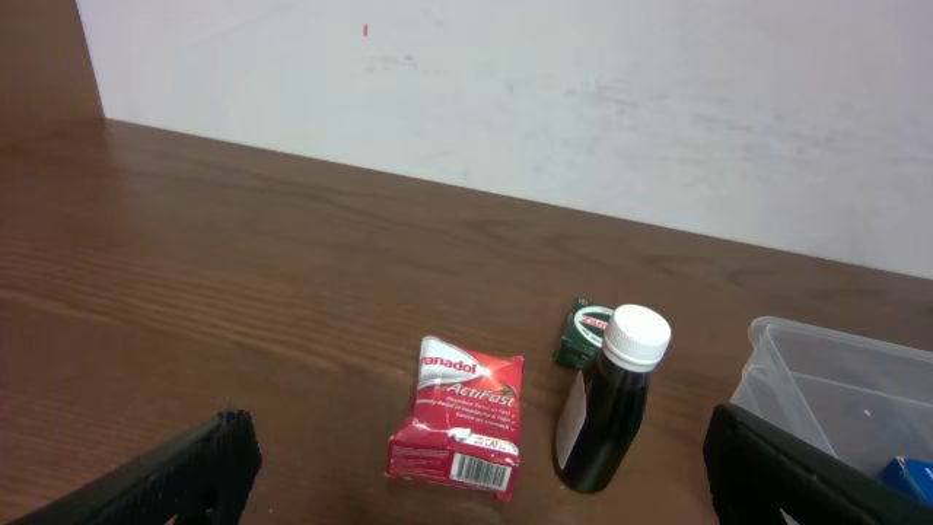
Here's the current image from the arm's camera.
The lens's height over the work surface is 247 millimeters.
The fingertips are 169 millimeters off the work surface.
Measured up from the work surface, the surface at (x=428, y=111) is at 90 millimeters.
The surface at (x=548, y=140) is 83 millimeters above the work surface.
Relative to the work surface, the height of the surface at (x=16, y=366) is 0 millimeters.
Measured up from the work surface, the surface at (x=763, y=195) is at 69 millimeters.
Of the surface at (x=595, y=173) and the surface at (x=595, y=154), the surface at (x=595, y=173) is lower.
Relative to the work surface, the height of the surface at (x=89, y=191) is 0 millimeters.
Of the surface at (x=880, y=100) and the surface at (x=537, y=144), the surface at (x=880, y=100) is higher.
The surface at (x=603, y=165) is 65 millimeters above the work surface.
